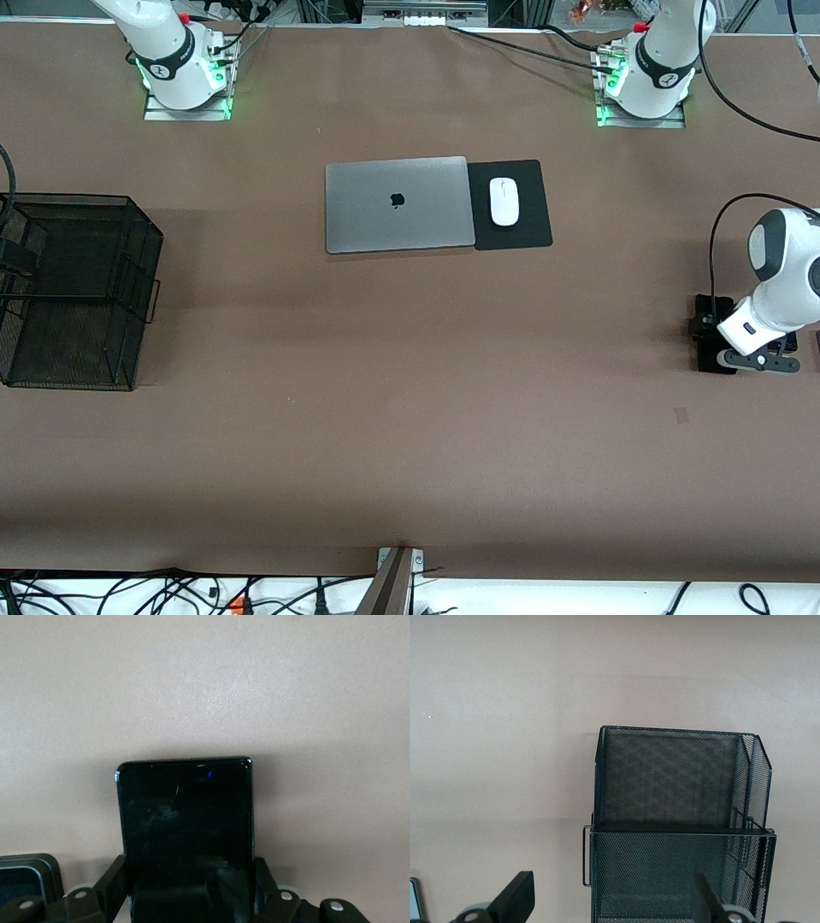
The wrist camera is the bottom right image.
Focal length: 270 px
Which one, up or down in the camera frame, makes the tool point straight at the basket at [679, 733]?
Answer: Up from the camera's view.
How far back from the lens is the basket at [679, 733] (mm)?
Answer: The camera is 473 mm from the basket at [679, 733].
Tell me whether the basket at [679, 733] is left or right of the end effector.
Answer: Pretty sure it's right.
